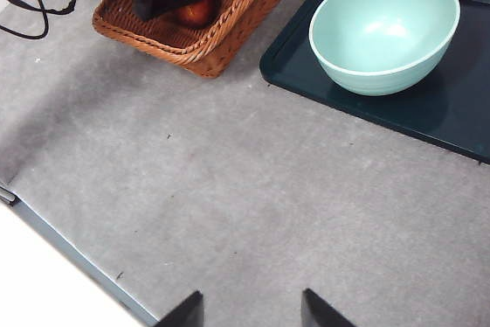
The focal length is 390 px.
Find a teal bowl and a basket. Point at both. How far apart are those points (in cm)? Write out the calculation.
Teal bowl: pixel (376, 47), depth: about 38.7 cm
Basket: pixel (203, 52), depth: about 38.3 cm
Difference in the image plane: about 16.9 cm
Depth difference = 38.7 - 38.3 = 0.4 cm
Distance = sqrt(difference in the image plane^2 + depth difference^2) = sqrt(16.9^2 + 0.4^2) = 16.9 cm
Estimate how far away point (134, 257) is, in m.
0.380
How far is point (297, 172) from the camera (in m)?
0.363
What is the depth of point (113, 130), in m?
0.466
